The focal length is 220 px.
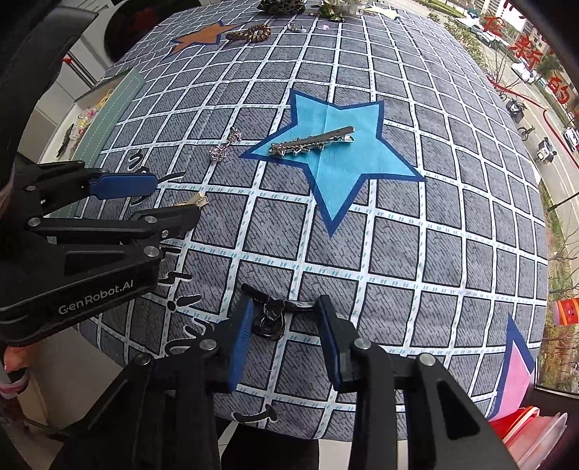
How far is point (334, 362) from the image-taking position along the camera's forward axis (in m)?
0.07

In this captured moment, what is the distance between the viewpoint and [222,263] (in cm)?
13.9

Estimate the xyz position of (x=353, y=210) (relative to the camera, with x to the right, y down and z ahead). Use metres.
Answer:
(0.045, -0.023, 0.139)

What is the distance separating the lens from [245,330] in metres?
0.09

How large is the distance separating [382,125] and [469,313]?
6.45 inches

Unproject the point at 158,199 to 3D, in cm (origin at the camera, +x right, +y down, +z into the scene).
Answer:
(-10.1, -3.8, 15.7)

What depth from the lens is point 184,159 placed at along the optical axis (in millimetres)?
162

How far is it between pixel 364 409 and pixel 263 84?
0.25 meters

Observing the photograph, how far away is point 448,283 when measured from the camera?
0.401ft

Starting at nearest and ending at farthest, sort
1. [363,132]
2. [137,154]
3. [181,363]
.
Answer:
[181,363] < [363,132] < [137,154]

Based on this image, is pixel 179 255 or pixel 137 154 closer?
pixel 179 255

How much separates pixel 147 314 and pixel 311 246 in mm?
128

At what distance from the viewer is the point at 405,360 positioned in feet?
0.22

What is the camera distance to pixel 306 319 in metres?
0.13

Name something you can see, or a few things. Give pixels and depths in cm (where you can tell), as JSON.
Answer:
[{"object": "black hair clip", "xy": [271, 314], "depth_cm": 12.5}, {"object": "red container", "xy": [524, 426]}]

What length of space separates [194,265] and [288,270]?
6.3cm

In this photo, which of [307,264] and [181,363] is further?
[307,264]

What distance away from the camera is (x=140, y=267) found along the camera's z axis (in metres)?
0.07
